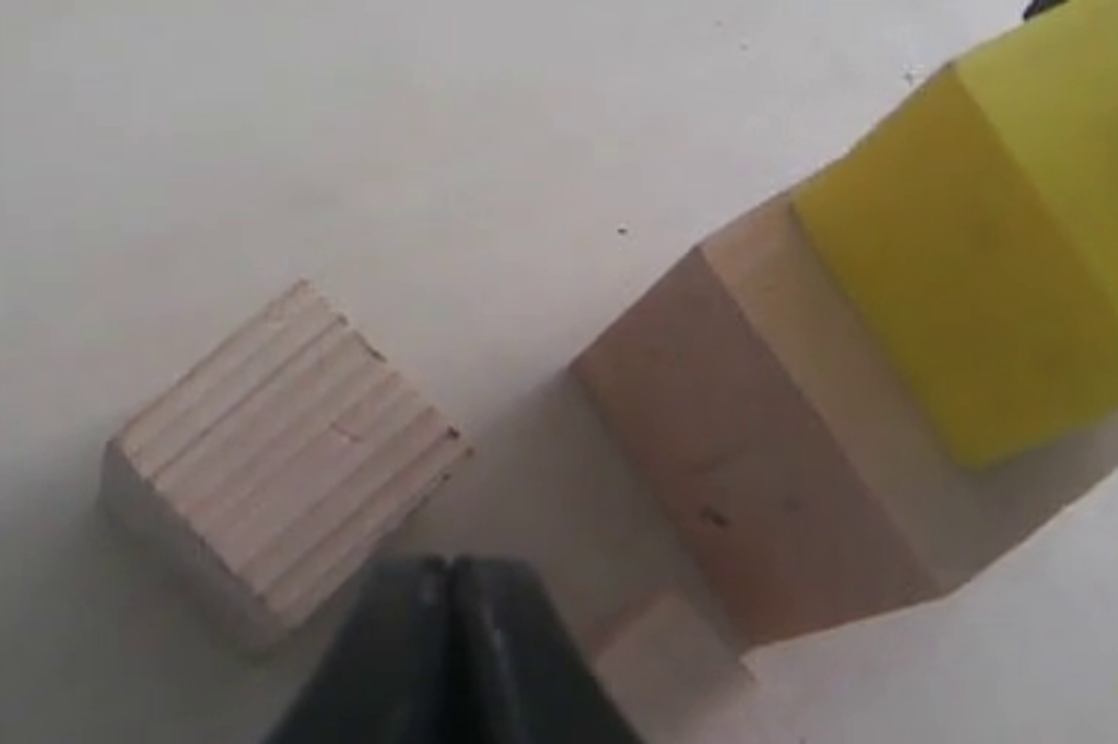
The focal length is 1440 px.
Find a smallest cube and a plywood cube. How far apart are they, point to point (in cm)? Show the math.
Smallest cube: at (675, 657), depth ≈ 28.6 cm
Plywood cube: at (286, 457), depth ≈ 26.8 cm
Difference in the image plane ≈ 8.5 cm
Depth difference = 28.6 - 26.8 = 1.8 cm
Straight-line distance = √(difference in the image plane² + depth difference²) = √(8.5² + 1.8²) = 8.7 cm
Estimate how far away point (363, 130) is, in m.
0.35
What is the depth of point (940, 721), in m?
0.34
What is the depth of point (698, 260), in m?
0.28
